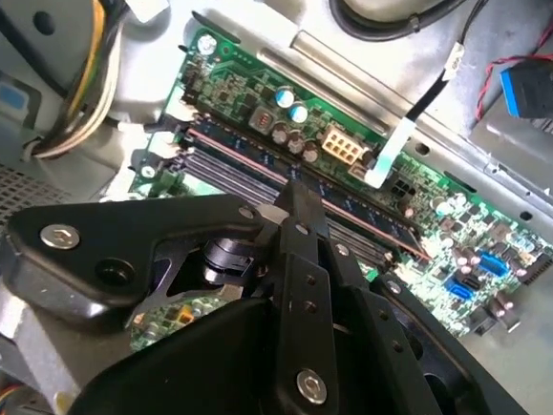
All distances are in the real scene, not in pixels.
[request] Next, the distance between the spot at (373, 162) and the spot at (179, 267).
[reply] 117 mm
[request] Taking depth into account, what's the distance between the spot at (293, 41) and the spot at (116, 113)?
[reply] 97 mm
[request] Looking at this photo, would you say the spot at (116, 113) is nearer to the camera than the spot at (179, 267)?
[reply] nope
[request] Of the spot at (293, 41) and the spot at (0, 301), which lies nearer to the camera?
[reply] the spot at (0, 301)
